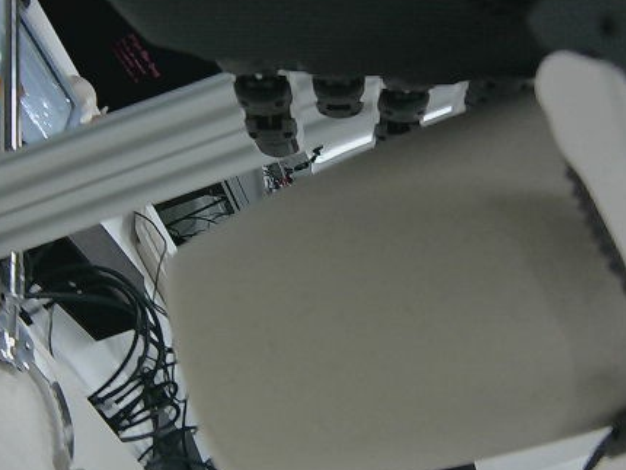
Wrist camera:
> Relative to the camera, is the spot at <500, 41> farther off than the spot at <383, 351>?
No
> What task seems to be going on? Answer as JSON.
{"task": "a robot hand holding or reaching for a large beige object"}
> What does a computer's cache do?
It keeps frequently used data close at hand so it can be accessed faster.
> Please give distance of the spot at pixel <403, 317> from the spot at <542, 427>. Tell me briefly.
About 0.028 meters apart.
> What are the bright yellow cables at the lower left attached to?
The cables there are black, not yellow.
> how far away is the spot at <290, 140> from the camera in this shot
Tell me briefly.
Looks like 0.173 meters.
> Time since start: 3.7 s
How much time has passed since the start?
3.7 s
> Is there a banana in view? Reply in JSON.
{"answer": "no"}
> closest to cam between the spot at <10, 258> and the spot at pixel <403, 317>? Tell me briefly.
The spot at pixel <403, 317> sits closer.
